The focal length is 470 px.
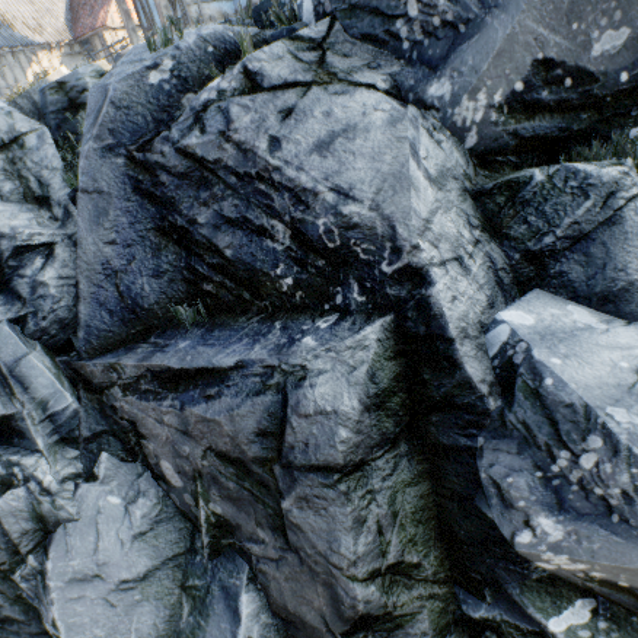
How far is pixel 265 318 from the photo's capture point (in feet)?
18.9

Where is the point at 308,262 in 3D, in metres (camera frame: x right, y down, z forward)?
(-0.13, -0.66, 5.40)

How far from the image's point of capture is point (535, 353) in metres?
4.60

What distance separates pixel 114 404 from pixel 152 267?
1.95 metres

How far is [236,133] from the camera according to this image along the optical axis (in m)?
5.27

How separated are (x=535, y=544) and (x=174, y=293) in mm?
5236

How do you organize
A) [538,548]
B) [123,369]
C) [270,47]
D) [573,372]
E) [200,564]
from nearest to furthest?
[573,372] → [538,548] → [270,47] → [123,369] → [200,564]

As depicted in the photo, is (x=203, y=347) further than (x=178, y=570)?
No

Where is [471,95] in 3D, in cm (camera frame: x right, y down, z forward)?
(168, -248, 514)

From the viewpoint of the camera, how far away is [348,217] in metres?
4.92

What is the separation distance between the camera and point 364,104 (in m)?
5.19

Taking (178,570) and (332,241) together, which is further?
(178,570)

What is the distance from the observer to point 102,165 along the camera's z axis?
6.20 m

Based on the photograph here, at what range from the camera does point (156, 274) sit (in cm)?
635

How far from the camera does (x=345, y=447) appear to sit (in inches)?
190

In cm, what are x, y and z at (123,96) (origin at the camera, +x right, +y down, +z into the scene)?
(-262, -297, 611)

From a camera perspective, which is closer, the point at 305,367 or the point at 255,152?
the point at 305,367

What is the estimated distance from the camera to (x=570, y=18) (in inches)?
189

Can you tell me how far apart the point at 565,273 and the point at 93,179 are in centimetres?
607

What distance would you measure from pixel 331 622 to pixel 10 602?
185 inches

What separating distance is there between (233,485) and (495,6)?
6.03 meters

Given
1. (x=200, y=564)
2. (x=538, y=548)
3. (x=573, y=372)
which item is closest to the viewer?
(x=573, y=372)

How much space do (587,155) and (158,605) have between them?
7846 millimetres
